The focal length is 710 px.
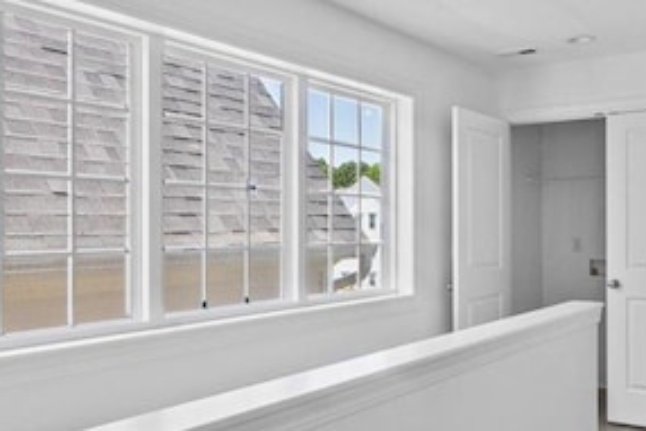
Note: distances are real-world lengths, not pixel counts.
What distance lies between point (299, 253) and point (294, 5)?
3.83 feet

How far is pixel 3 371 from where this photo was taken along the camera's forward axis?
2.39 m

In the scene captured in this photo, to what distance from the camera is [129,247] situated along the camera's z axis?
293 cm

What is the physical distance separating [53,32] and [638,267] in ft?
10.9

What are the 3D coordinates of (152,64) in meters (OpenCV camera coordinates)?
(-0.64, -0.59, 2.96)

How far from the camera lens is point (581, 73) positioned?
443 centimetres

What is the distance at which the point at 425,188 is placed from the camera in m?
4.22

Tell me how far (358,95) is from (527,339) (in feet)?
6.08

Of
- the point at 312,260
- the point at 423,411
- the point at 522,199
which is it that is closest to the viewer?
the point at 423,411

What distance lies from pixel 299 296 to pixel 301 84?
3.42ft

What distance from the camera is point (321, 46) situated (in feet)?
11.5

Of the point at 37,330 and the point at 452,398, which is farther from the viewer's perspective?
the point at 37,330

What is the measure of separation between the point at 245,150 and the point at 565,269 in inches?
123

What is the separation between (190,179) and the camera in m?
3.14

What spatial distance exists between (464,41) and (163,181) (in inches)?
80.0

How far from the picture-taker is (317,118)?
3.74m

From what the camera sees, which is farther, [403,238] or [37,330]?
[403,238]

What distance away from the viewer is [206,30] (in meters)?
2.98

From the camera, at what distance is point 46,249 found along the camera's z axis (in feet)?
8.86

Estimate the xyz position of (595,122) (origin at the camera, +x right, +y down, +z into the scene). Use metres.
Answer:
(2.11, -0.72, 5.20)

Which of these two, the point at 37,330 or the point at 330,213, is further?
the point at 330,213

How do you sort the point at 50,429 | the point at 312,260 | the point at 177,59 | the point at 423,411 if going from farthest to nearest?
the point at 312,260
the point at 177,59
the point at 50,429
the point at 423,411

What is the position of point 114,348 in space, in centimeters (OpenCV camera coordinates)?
(-71, 47, 268)
